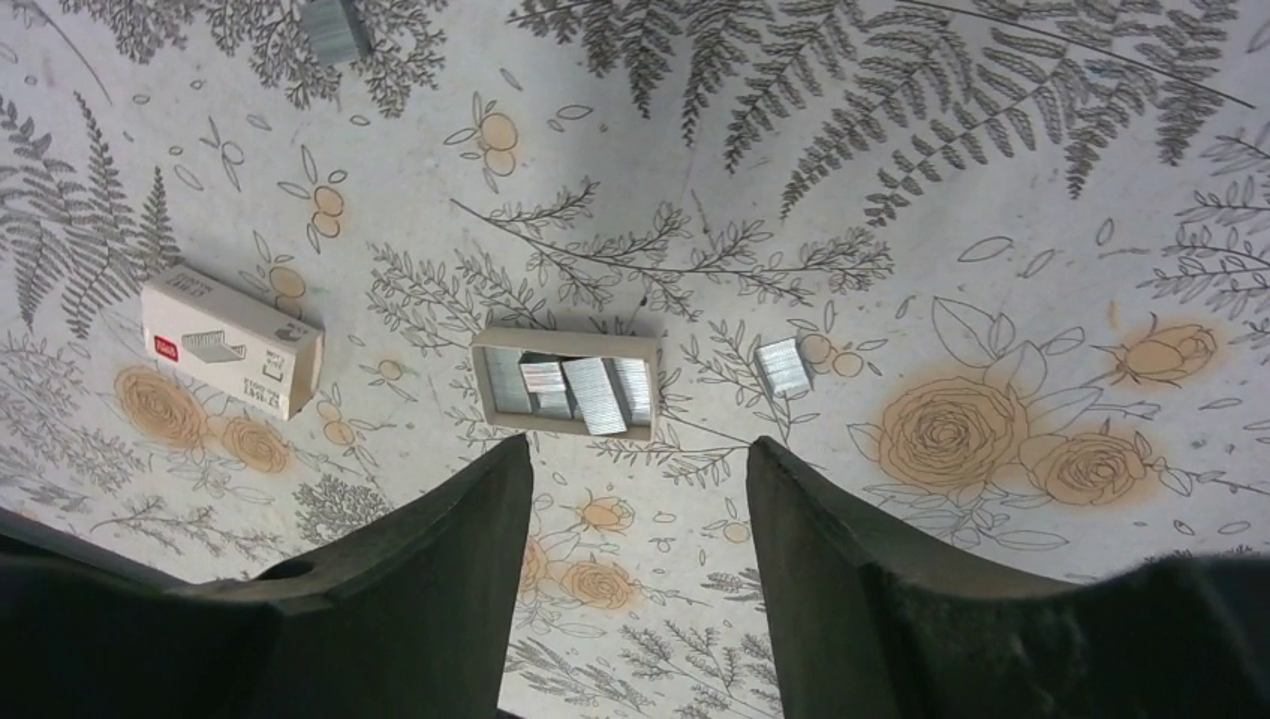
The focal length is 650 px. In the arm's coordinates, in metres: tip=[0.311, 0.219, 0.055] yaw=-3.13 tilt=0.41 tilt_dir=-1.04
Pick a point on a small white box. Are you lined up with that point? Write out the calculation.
Small white box: pixel (240, 345)
Where the gripper would land: (676, 342)
Offset right in the picture ~ -0.140 m
Offset up in the picture ~ -0.006 m
Picture right, in the arm's axes = (cos(yaw), sin(yaw)) = (cos(-3.13), sin(-3.13)) = (-1.000, -0.012)
Picture up, in the arm's axes = (-sin(yaw), cos(yaw)) = (0.012, -1.000)
Move = offset right * picture right + offset up * picture up = -0.140 * (-1.000, -0.012) + (-0.006) * (0.012, -1.000) = (0.140, 0.008) m
Target = tip + move = (0.311, 0.219) + (0.140, 0.008) = (0.451, 0.227) m
Distance to move = sqrt(0.140**2 + 0.008**2) = 0.140 m
Lined up (within 0.02 m)? 0.140 >= 0.02, so no
